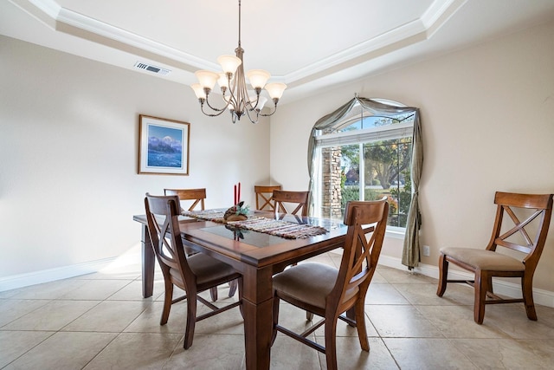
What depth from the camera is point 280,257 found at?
110 centimetres

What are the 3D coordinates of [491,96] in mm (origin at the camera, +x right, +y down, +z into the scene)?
(2115, -872, 2330)

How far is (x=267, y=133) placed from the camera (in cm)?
454

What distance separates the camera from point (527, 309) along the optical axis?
1858 millimetres

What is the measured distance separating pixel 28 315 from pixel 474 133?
14.2 ft

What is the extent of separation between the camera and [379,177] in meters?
3.22

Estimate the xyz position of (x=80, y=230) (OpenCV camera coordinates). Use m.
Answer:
(-2.27, 0.53, 2.74)

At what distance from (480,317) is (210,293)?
2.20m

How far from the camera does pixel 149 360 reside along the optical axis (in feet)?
4.66

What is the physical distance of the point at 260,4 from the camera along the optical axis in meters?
2.11

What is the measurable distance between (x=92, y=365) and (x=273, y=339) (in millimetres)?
1074

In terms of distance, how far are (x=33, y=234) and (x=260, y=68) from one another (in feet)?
10.7

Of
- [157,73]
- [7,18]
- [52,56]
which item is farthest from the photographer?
[157,73]

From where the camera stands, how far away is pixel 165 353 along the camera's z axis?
4.86 ft

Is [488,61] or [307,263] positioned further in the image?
[488,61]

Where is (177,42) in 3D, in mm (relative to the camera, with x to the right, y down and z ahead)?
(-1140, -1633, 2715)

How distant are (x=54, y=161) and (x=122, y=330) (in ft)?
6.66

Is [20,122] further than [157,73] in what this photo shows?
No

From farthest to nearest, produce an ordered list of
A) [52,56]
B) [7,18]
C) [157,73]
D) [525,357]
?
[157,73], [52,56], [7,18], [525,357]

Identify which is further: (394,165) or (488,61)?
(394,165)

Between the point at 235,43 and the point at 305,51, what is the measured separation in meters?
0.85

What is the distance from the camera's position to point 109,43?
2.52 m

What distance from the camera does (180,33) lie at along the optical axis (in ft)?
8.32
